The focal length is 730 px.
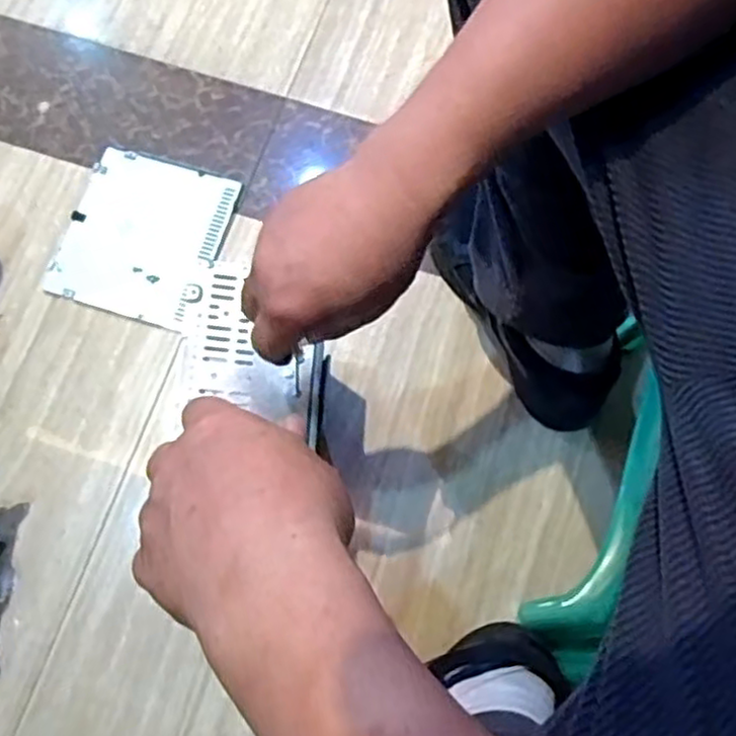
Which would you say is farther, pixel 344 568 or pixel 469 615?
pixel 469 615

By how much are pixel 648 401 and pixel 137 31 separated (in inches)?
27.32

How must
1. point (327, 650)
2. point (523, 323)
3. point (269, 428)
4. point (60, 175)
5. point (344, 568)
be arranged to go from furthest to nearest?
1. point (60, 175)
2. point (523, 323)
3. point (269, 428)
4. point (344, 568)
5. point (327, 650)

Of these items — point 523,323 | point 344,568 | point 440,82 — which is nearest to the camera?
point 344,568

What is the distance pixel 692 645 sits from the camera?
0.306 metres

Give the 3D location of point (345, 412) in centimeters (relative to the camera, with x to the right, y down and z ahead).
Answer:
(-2.2, 4.4, 71.5)

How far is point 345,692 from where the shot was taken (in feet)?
0.680

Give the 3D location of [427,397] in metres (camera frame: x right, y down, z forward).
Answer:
(0.058, 0.030, 0.728)

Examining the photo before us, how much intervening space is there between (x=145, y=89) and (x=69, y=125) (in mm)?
93

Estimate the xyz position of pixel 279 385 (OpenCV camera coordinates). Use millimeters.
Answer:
(-63, 13, 522)

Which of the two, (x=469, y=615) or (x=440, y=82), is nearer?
(x=440, y=82)

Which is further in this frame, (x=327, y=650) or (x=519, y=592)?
(x=519, y=592)

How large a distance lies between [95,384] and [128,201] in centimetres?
20.6

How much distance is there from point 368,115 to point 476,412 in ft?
1.167

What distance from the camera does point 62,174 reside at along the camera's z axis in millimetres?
788

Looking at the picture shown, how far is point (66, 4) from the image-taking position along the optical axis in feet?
2.809

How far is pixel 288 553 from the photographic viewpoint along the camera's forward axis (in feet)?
0.762

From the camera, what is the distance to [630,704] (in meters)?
0.300

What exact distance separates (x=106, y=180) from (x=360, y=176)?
0.519 metres

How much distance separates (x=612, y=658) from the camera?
1.040 feet

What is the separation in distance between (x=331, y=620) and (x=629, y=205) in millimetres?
284

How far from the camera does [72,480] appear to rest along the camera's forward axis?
0.688m

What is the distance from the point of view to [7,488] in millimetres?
681
